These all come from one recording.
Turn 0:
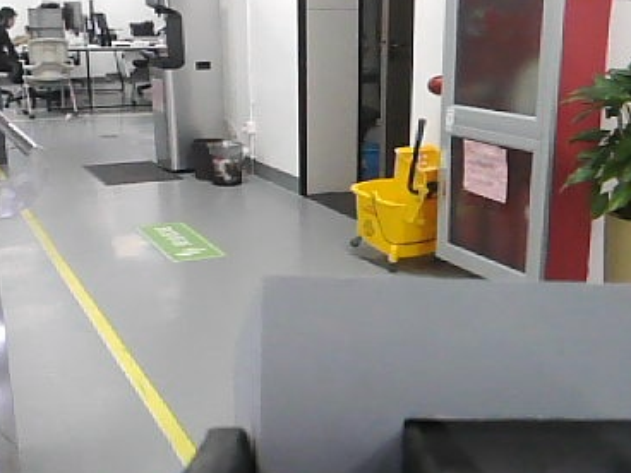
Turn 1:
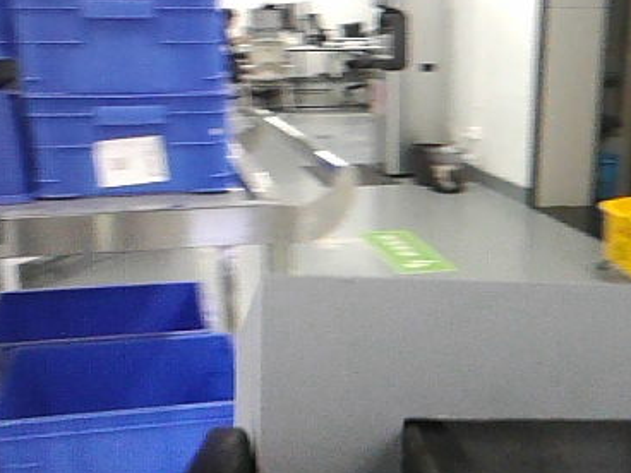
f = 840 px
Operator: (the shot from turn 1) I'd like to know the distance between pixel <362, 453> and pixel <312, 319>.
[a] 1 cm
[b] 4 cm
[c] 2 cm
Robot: [c] 2 cm
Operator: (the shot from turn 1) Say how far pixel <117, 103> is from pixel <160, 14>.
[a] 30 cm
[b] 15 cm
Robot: [b] 15 cm
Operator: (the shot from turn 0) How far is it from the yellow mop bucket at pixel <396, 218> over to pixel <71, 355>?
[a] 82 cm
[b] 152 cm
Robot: [b] 152 cm
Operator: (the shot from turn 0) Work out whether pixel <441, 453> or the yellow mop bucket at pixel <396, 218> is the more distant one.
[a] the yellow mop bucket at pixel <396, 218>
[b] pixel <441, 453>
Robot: [a] the yellow mop bucket at pixel <396, 218>
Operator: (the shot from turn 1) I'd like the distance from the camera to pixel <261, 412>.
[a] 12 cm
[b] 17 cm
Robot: [a] 12 cm
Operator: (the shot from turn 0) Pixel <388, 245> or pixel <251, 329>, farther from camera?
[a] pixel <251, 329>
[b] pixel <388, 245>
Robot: [b] pixel <388, 245>
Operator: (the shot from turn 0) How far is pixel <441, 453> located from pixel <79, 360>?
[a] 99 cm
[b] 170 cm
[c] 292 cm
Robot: [c] 292 cm
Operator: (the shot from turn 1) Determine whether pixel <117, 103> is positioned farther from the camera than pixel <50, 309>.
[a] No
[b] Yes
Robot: [a] No
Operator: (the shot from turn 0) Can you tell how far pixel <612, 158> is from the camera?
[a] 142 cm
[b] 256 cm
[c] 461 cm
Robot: [b] 256 cm
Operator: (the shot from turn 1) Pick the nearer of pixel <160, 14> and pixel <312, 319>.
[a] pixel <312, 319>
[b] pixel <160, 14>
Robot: [a] pixel <312, 319>
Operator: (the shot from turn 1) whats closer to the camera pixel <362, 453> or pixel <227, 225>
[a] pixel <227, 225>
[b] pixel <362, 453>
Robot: [b] pixel <362, 453>
